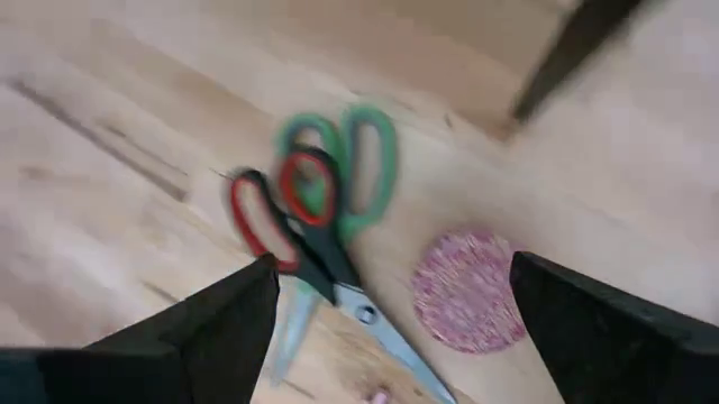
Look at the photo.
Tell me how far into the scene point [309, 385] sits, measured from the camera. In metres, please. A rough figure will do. It's about 0.25 m away.
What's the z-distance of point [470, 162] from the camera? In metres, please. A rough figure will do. Its depth is about 0.21 m.
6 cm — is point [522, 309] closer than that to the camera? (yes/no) no
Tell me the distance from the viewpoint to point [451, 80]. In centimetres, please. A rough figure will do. Maybe 21 cm.
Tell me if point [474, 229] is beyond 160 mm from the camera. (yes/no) yes
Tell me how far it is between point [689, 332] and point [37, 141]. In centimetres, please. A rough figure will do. Approximately 40 cm.
